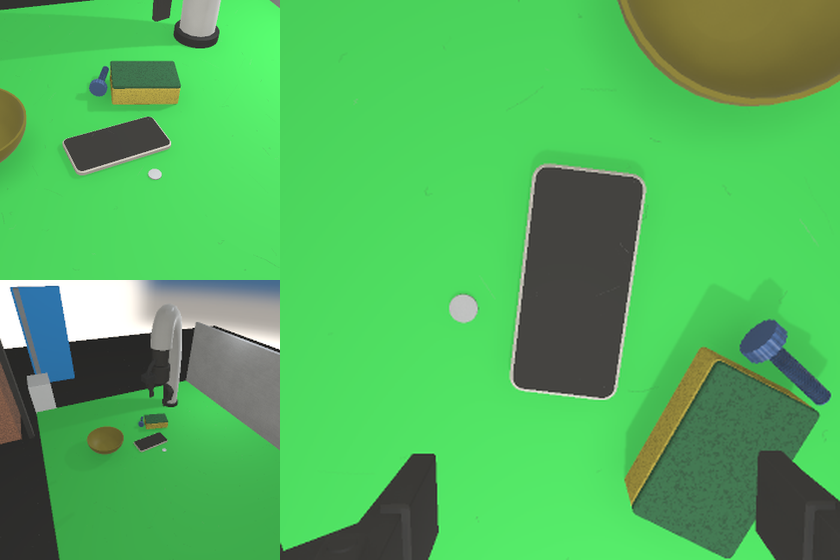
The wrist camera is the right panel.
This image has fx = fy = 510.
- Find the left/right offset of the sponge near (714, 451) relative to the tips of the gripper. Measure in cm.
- Roughly 8.8 centimetres to the right.
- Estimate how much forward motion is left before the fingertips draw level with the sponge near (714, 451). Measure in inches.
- 7.1 inches forward.
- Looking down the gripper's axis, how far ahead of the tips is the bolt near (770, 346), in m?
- Estimated 0.188 metres.
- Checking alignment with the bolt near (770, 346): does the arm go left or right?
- right
